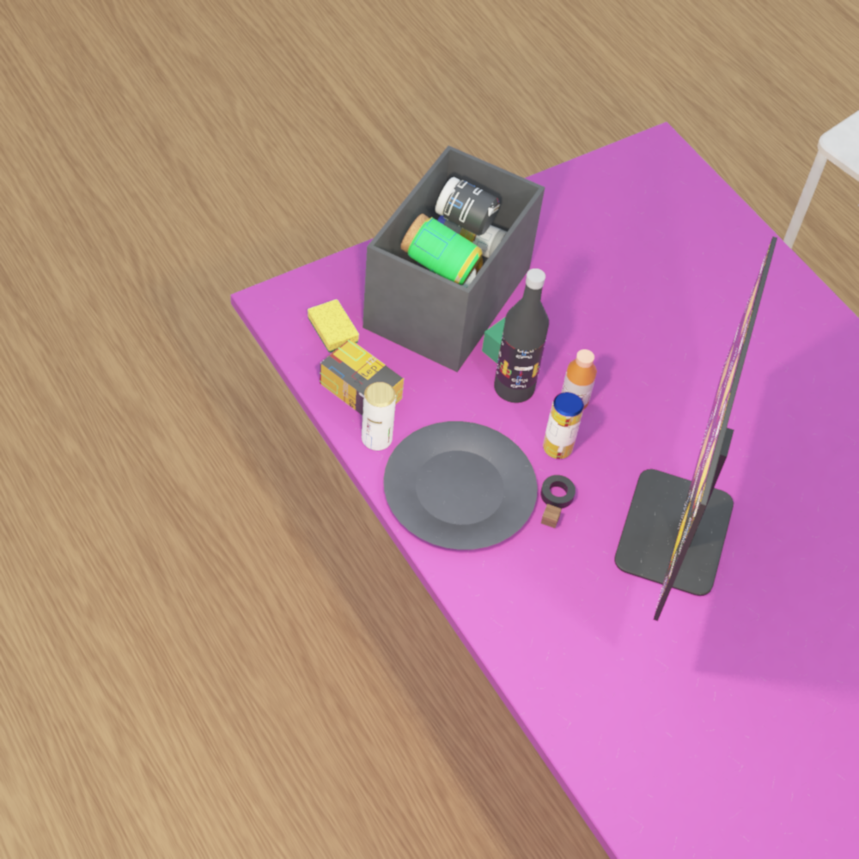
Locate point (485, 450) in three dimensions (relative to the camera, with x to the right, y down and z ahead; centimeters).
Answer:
(9.8, 3.7, 253.9)

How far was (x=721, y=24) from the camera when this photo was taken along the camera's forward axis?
181.59 inches

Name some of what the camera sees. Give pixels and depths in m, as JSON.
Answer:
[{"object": "bottle", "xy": [581, 376], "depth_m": 2.538}, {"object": "monitor", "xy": [670, 491], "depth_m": 2.513}]

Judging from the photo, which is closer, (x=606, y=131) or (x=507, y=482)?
(x=507, y=482)

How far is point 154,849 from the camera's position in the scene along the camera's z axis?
2937 mm

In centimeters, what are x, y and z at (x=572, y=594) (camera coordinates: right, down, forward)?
(23.6, 27.2, 239.1)

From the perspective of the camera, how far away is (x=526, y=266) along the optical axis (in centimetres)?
277.2

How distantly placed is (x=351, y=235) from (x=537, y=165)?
0.610m

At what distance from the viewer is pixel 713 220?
292.2cm

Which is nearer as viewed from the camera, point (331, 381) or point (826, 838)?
point (826, 838)

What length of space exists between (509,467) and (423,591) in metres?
0.880

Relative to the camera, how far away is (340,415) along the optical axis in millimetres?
2571

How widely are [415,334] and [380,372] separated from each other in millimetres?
117

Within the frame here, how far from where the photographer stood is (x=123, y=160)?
4.070 m

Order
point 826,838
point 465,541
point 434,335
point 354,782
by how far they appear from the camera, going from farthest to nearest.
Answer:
1. point 354,782
2. point 434,335
3. point 465,541
4. point 826,838

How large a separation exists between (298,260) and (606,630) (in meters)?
1.842

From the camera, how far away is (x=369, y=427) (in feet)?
8.134

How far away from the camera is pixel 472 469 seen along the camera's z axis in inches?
99.13
